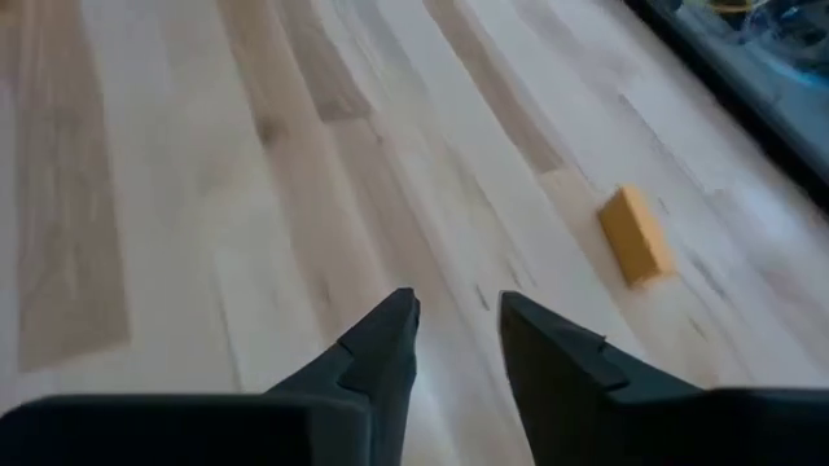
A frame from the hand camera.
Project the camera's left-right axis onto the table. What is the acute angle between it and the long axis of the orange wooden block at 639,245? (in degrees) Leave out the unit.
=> 77
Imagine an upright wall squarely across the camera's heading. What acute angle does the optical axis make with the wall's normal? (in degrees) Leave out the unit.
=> 59
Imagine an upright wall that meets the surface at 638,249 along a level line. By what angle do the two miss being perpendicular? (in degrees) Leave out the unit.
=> 82
